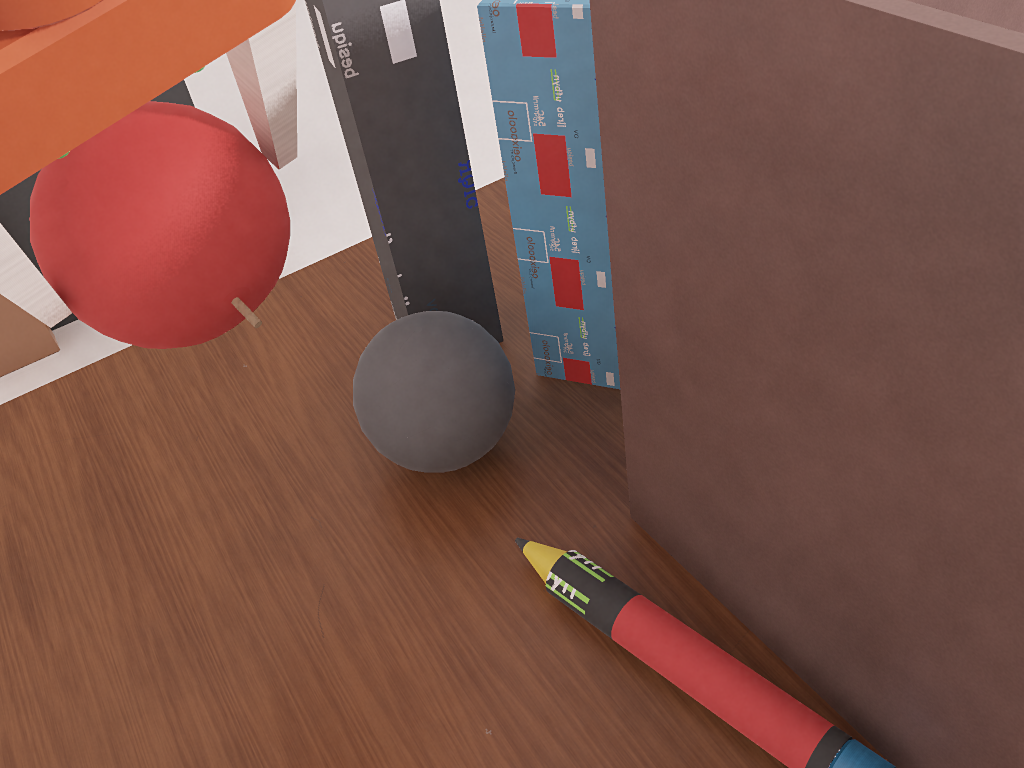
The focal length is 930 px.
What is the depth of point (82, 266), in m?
0.235
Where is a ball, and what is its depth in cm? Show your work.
Location: (433, 391)
Endpoints: (353, 392), (514, 392)
Size in pixels = 514 - 353 = 161 px
Real size ≈ 6.4 cm
Depth = focal length * real size / size in pixels = 930 * 6.4 / 161 = 37.0 cm
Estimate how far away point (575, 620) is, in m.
0.333
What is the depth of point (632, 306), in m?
0.282
